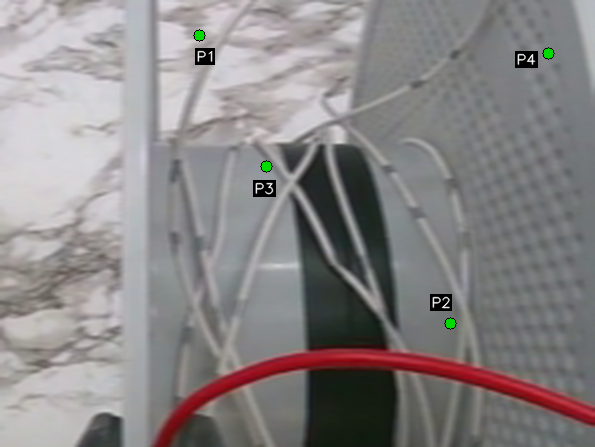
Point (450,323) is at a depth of 7 inches.
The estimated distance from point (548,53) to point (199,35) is 18 inches.
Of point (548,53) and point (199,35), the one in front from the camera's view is point (548,53).
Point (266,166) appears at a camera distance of 8 inches.
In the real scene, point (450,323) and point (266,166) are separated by 2 inches, point to point.
